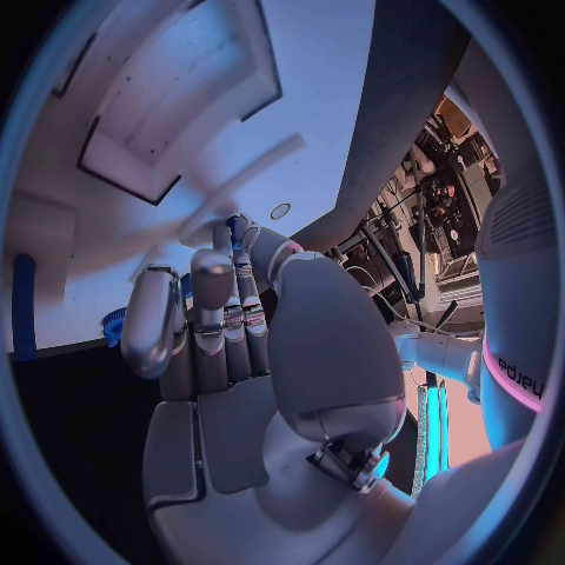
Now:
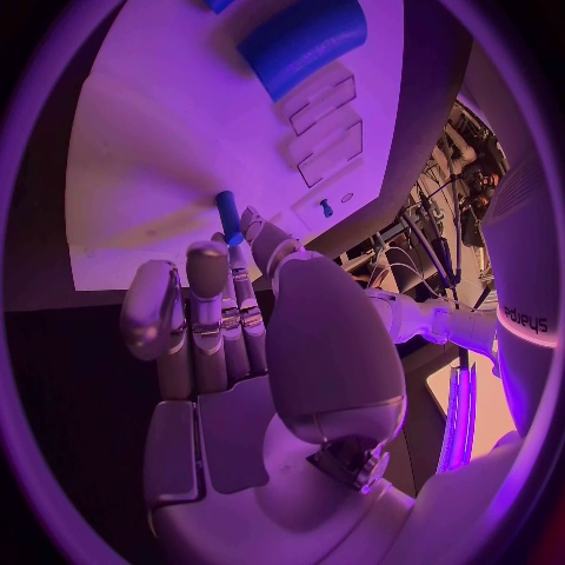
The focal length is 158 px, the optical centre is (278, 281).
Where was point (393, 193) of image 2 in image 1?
[353, 205]
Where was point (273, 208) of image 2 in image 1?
[140, 244]
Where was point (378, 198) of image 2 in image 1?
[334, 210]
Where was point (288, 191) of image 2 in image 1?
[152, 212]
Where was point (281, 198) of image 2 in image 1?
[145, 226]
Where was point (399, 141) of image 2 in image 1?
[370, 122]
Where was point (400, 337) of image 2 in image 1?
hidden
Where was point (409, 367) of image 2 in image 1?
hidden
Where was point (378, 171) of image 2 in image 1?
[333, 169]
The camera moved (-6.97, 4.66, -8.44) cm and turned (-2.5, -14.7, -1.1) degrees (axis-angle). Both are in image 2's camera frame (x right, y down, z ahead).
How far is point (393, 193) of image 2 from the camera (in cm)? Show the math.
Match in image 1: (353, 205)
Lens distortion: too large to triangulate
Estimated depth: about 31.3 cm
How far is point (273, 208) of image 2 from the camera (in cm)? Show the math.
Match in image 1: (140, 244)
Lens distortion: too large to triangulate
Estimated depth: about 19.7 cm
